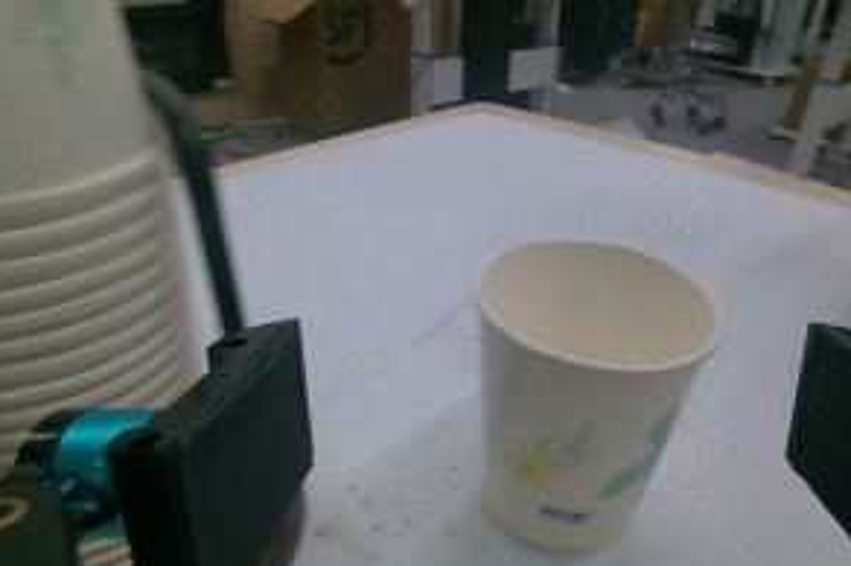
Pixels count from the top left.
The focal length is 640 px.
**Question:** i need the depth for the cup near <598, 316>
Reply in plain English.
**Answer:** Maybe 21.4 centimetres.

**Question:** Could you tell me the width of the cup near <598, 316>? Reply in plain English.
**Answer:** Just about 5.6 centimetres.

**Question:** Could you tell me how long the cup near <598, 316> is in the real world? Reply in plain English.
**Answer:** It's about 10.0 centimetres long.

